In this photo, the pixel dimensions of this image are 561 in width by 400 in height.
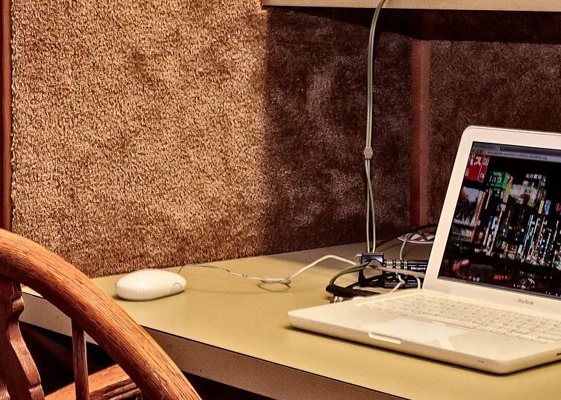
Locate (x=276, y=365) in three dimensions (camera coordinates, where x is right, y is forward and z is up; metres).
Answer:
(0.00, 1.17, -0.14)

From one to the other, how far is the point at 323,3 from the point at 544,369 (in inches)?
23.1

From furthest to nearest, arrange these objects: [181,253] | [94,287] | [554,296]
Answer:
[181,253] > [554,296] > [94,287]

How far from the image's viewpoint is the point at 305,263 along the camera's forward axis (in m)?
1.67

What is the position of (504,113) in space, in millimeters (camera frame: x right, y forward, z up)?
(294, 1738, 114)

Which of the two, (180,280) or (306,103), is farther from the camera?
(306,103)

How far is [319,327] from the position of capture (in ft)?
4.19

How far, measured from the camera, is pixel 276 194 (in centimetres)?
172

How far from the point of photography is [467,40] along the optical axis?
69.7 inches

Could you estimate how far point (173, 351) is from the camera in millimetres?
1276

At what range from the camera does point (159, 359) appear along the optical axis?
0.88 m

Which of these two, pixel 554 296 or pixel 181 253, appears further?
pixel 181 253

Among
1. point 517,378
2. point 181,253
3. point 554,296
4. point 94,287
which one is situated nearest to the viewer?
point 94,287

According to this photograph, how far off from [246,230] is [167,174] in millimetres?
148

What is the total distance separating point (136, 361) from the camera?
870mm

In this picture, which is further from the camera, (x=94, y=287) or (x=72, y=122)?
(x=72, y=122)

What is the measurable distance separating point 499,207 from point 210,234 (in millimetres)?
387

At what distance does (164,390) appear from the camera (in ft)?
2.83

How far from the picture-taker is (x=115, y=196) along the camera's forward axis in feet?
5.10

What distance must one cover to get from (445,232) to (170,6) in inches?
16.7

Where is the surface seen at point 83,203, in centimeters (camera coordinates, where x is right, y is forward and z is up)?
(-23, 153, 0)

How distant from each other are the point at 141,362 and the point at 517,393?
1.18ft

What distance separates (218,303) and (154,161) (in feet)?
0.81
